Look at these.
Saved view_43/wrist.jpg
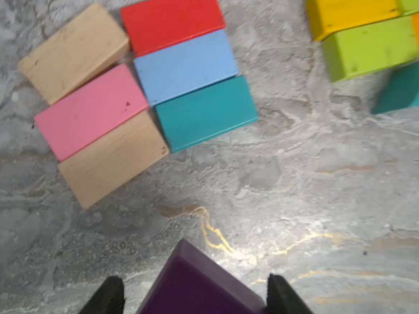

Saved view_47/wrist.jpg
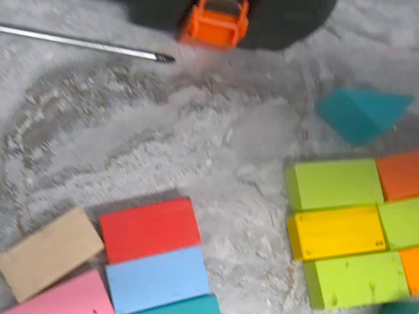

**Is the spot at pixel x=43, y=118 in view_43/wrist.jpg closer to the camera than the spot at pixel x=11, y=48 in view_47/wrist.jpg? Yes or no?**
Yes.

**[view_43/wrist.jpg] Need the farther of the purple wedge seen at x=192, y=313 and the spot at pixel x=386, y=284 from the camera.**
spot at pixel x=386, y=284

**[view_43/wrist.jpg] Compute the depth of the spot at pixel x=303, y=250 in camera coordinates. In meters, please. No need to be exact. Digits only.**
0.17

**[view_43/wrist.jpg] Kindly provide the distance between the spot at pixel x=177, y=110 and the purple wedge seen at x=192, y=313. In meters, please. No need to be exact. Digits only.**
0.10

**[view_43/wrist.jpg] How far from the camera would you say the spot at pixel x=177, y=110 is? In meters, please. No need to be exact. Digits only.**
0.15

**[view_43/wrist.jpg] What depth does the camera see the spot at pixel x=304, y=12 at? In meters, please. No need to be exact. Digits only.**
0.18

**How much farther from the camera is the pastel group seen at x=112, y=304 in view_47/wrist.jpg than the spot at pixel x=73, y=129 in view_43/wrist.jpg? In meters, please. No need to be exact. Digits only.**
0.09

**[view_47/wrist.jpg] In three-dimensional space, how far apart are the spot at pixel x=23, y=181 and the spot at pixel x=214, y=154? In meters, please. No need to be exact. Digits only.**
0.13

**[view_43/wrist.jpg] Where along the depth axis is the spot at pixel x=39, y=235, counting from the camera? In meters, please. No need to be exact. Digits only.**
0.14

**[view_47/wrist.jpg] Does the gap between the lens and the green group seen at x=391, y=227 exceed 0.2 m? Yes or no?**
Yes.

